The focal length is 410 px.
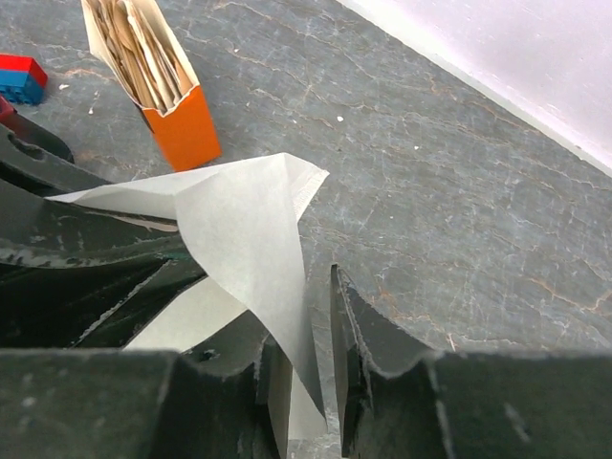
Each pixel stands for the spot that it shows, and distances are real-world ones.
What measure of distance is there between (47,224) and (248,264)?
0.049 metres

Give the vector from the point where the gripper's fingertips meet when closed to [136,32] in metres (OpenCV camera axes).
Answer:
(-0.155, -0.194, 0.224)

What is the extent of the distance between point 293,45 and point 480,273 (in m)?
0.362

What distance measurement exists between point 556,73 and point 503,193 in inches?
6.07

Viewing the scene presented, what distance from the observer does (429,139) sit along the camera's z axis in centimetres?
50.0

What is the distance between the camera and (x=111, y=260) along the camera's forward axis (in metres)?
0.097

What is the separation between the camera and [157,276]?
0.126m

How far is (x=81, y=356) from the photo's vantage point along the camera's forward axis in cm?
3.4

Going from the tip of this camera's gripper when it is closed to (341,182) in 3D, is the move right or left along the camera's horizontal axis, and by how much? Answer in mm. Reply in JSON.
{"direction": "right", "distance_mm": 39}

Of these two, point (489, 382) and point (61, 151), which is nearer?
point (489, 382)

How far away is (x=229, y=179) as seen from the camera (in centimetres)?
12.1

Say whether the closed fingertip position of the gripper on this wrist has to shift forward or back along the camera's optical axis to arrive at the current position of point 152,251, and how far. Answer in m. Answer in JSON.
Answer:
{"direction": "back", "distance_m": 0.037}

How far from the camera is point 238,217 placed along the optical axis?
0.389 ft

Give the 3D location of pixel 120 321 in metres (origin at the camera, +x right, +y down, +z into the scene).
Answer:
(-0.056, 0.028, 0.127)

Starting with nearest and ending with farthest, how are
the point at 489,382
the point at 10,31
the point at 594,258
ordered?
the point at 489,382
the point at 594,258
the point at 10,31

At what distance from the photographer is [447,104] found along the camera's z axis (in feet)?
1.698

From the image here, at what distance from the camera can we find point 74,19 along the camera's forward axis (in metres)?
0.515

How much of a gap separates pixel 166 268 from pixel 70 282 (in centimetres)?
2.8

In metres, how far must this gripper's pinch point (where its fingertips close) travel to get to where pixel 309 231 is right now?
0.304

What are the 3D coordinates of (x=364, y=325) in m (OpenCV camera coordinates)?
(0.013, 0.021, 0.091)

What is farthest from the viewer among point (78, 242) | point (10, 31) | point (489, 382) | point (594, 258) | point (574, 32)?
point (10, 31)

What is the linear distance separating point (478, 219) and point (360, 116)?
0.187 meters

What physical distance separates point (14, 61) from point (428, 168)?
476 mm

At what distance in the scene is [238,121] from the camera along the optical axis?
48.8 cm

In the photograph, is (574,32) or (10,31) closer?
(574,32)

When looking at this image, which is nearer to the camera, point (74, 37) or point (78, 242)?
point (78, 242)

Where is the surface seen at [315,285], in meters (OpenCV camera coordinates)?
(0.010, 0.059, 0.436)
